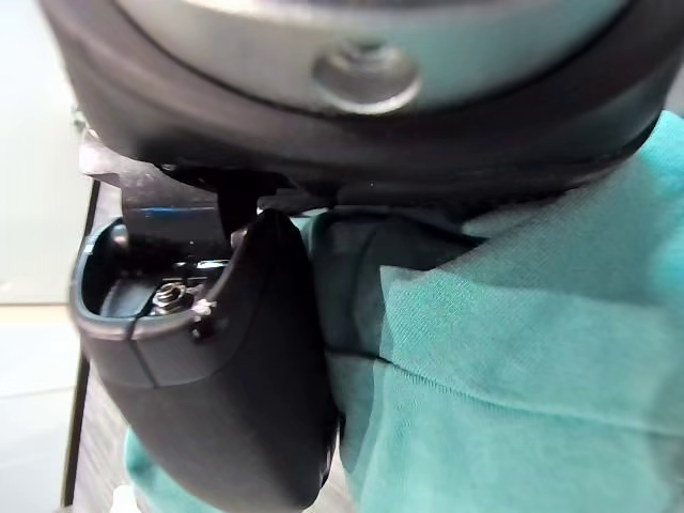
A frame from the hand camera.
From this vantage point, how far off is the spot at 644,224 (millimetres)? about 62 millimetres
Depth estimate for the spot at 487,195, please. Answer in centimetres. about 6.4 centimetres
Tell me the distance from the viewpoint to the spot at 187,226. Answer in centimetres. about 6.4 centimetres
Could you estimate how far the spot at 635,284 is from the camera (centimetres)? about 6.1 centimetres
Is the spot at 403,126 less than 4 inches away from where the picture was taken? yes
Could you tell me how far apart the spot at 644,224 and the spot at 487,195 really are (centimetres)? about 3.1 centimetres
